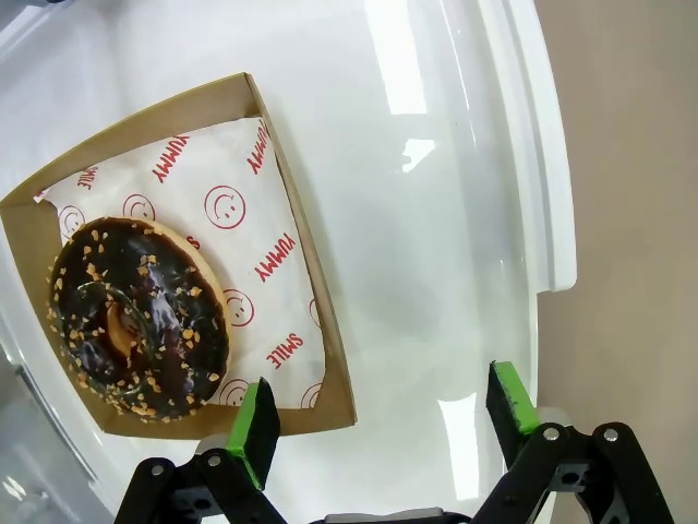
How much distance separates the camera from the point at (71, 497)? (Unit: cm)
Approx. 19.8 cm
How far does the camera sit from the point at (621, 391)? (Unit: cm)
Approx. 17.0 cm
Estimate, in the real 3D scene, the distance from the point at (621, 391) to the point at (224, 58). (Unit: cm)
Approx. 24.5 cm
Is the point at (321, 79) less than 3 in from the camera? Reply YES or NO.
NO
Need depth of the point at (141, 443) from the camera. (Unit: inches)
Approx. 8.2 in
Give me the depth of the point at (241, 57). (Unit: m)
Approx. 0.129 m
